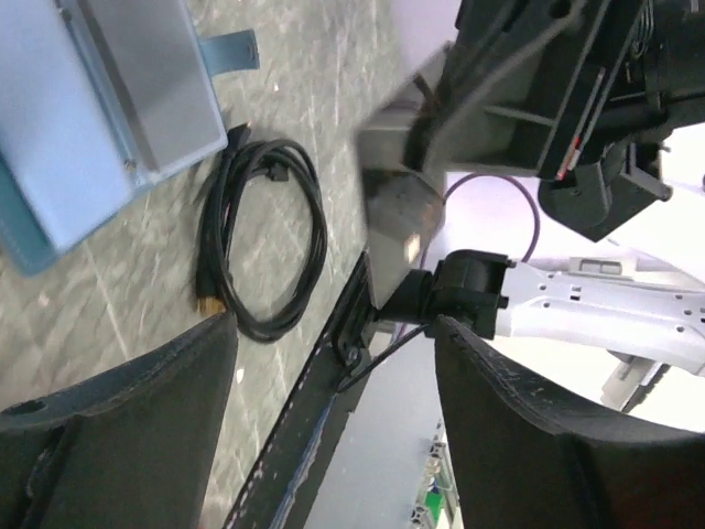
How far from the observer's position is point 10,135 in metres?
0.18

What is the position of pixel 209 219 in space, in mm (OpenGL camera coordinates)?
(-89, 28, -298)

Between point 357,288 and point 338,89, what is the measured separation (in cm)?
20.3

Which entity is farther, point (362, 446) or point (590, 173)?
point (362, 446)

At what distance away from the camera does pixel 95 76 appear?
0.22 meters

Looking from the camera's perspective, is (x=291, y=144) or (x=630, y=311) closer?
(x=291, y=144)

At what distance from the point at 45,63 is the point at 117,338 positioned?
0.14m

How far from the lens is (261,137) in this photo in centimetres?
35.3

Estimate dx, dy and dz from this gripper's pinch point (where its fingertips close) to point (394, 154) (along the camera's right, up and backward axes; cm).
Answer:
(2.0, 5.6, -1.5)

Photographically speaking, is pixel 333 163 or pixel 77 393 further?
pixel 333 163

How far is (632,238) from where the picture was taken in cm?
32.8

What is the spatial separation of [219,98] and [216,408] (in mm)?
241

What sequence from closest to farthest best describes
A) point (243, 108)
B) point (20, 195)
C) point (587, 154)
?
1. point (20, 195)
2. point (587, 154)
3. point (243, 108)

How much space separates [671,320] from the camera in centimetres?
40.6

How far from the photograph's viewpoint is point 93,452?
6.8cm

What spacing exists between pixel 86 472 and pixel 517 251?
0.81m

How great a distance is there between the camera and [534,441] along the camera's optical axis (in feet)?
0.22

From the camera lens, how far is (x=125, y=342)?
0.858 feet

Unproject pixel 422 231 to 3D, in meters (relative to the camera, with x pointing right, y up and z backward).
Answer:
(0.027, 0.012, -0.181)

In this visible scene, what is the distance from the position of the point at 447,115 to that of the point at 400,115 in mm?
16

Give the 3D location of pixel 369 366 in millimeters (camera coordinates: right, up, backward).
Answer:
(19, -112, -520)

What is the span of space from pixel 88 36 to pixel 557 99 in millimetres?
208

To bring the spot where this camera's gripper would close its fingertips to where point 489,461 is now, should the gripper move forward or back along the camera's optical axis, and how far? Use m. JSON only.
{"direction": "back", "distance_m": 0.062}

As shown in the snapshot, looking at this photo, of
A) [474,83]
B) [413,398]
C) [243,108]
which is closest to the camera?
[474,83]

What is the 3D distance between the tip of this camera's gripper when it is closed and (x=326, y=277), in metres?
0.31

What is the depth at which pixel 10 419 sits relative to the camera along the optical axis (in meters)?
0.07

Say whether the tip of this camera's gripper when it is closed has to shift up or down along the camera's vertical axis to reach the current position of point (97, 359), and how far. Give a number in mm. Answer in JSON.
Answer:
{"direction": "down", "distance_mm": 31}
